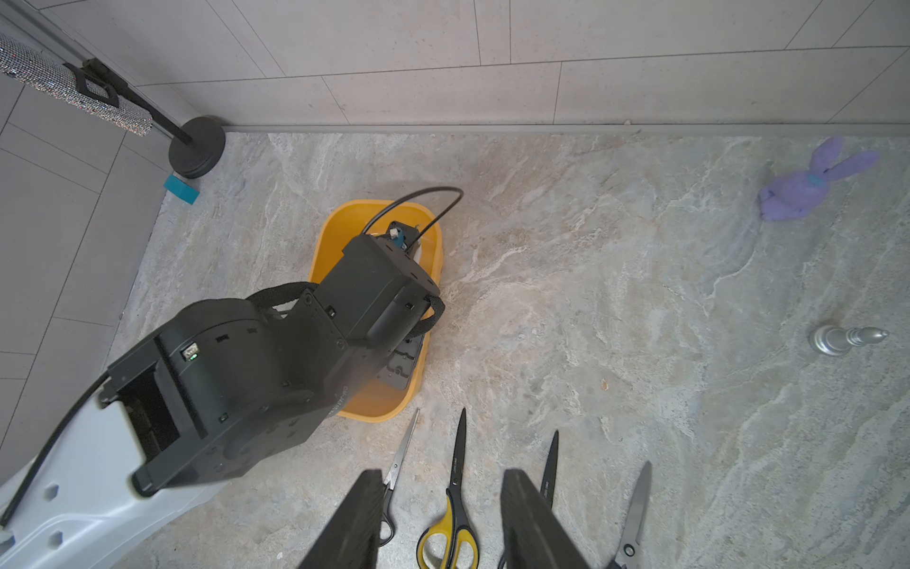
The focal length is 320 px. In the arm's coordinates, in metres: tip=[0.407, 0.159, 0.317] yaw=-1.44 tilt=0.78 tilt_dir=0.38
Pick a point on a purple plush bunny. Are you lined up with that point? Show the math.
Purple plush bunny: at (812, 181)
Spot straight below the gripper: (504, 423)
Offset right in the picture ≈ 0.305 m
Offset up in the picture ≈ 0.214 m
Picture right, in the arm's axes = (cos(yaw), sin(yaw)) = (cos(-1.44), sin(-1.44)) = (0.130, -0.991)
Picture up, in the arm's axes = (-sin(yaw), cos(yaw)) = (0.991, 0.130)
Move = offset right × picture right + offset up × picture up = 0.305 × (0.130, -0.991) + 0.214 × (0.991, 0.130) = (0.252, -0.274) m
Goal = tip + move = (0.407, 0.159) + (0.252, -0.274) = (0.659, -0.115) m
Length of the move = √(0.252² + (-0.274)²) = 0.372 m
Lined up (within 0.02 m)? 0.372 ≥ 0.02, so no
